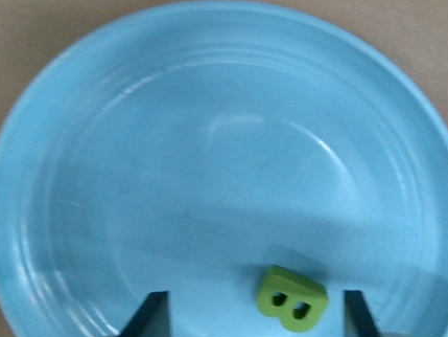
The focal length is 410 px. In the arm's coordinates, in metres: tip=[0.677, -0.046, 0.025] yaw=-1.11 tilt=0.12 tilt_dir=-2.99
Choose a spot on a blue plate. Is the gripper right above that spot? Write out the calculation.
Blue plate: pixel (207, 142)
Where the gripper would land: (258, 286)
Offset right in the picture ≈ -0.021 m
Offset up in the picture ≈ 0.064 m
Picture right, in the arm's axes = (cos(yaw), sin(yaw)) = (cos(-1.11), sin(-1.11)) = (0.445, -0.896)
Picture up, in the arm's axes = (-sin(yaw), cos(yaw)) = (0.896, 0.445)
Move = offset right × picture right + offset up × picture up = -0.021 × (0.445, -0.896) + 0.064 × (0.896, 0.445) = (0.048, 0.047) m
New position = tip + move = (0.677, -0.046) + (0.048, 0.047) = (0.725, 0.001) m
Distance to move = √(0.048² + 0.047²) = 0.067 m
Lined up (within 0.02 m)? 0.067 ≥ 0.02, so no
